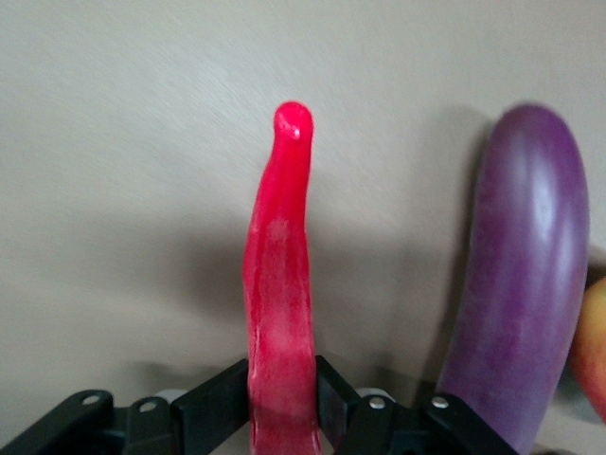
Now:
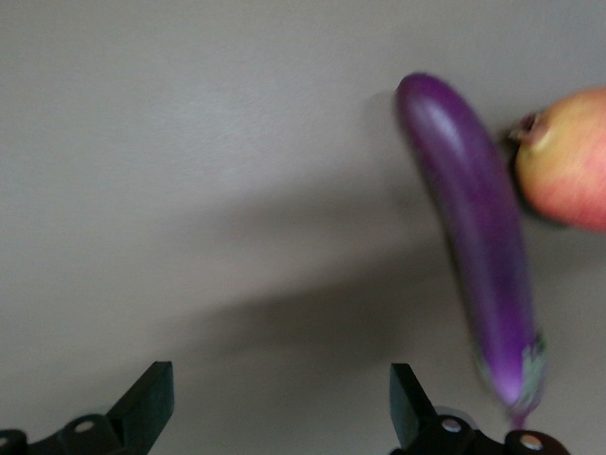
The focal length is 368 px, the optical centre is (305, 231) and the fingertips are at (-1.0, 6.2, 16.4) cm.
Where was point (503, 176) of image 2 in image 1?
[575, 310]
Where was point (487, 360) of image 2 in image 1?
out of view
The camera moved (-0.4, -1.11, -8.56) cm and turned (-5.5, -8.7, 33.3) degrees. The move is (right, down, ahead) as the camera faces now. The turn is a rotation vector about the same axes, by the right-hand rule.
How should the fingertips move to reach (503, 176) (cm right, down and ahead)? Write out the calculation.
In image 1: (575, 310)
Lens distortion: small
Corrected for the turn = (575, 310) rotated by (5.5, 8.7, -33.3) degrees = (660, 83)
Parallax in x = 660 − 503 = 157 px
Pixels from centre = 660 − 305 = 355 px
Depth = (focal length × move right − pixels from centre × move ahead) ÷ parallax = (368 × (-0.4) − 355 × (-8.56)) ÷ 157 = (-147.2 − (-3038.8)) ÷ 157 = 2891.6 ÷ 157 = 18.4 cm
Right of the camera = (x − centre x) × depth ÷ focal length = (503 − 305) × 18.4 ÷ 368 = 9.9 cm
Down from the camera = (y − centre y) × depth ÷ focal length = (176 − 231) × 18.4 ÷ 368 = -2.7 cm
Offset = (right, down, depth) − fingertips = (9.9, -2.7, 18.4) − (-1.0, 6.2, 16.4) = (10.9, -8.9, 2.0) cm
Between the fingers? no
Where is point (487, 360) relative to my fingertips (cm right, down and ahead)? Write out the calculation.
In image 1: out of view, so can't triangulate
Depth by eye ≈ 21.7 cm
Right of the camera = (x − centre x) × depth ÷ focal length = (487 − 305) × 21.7 ÷ 368 = 10.7 cm
Down from the camera = (y − centre y) × depth ÷ focal length = (360 − 231) × 21.7 ÷ 368 = 7.6 cm
Offset = (right, down, depth) − fingertips = (10.7, 7.6, 21.7) − (-1.0, 6.2, 16.4) = (11.7, 1.4, 5.3) cm
Between the fingers? no
